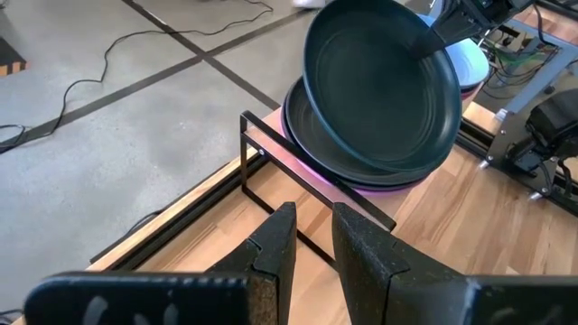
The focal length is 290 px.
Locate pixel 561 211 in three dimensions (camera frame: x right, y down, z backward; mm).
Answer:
(522, 90, -558)

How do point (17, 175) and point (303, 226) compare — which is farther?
point (17, 175)

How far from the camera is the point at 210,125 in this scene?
1.705 m

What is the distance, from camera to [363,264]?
0.072 m

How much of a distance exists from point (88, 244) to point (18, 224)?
309 mm

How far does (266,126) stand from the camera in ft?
1.074

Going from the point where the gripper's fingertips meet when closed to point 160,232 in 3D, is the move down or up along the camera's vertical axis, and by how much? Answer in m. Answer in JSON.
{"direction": "down", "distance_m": 0.074}

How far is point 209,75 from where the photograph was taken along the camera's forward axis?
1990 millimetres

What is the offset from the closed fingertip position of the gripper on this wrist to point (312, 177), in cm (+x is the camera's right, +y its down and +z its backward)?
(1.5, -0.5, -22.1)

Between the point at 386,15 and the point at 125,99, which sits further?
the point at 125,99

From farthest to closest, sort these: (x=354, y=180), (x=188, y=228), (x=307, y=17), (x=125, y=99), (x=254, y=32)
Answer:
(x=307, y=17)
(x=254, y=32)
(x=125, y=99)
(x=188, y=228)
(x=354, y=180)

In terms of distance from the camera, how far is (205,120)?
1724 millimetres

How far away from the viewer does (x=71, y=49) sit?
1932 mm

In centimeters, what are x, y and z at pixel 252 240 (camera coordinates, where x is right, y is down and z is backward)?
(-1.0, 1.9, -7.3)

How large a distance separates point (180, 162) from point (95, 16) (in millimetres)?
1595

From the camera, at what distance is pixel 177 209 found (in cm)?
42.8

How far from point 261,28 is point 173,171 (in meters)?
1.599

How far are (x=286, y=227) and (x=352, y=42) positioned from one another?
1.014ft

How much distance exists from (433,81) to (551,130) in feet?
1.009

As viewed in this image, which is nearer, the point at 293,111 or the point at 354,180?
the point at 354,180

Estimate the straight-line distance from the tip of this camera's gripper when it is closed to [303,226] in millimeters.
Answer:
359

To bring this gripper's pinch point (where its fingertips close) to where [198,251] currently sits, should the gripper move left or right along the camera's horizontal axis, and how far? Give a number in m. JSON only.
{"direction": "left", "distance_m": 0.141}

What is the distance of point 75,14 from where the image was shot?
7.130ft

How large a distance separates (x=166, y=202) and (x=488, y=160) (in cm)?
126.7

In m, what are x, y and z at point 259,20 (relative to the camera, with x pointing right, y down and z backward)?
(-0.276, -1.277, -2.569)

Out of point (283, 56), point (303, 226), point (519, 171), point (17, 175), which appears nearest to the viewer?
point (303, 226)

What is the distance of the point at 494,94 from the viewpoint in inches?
93.12
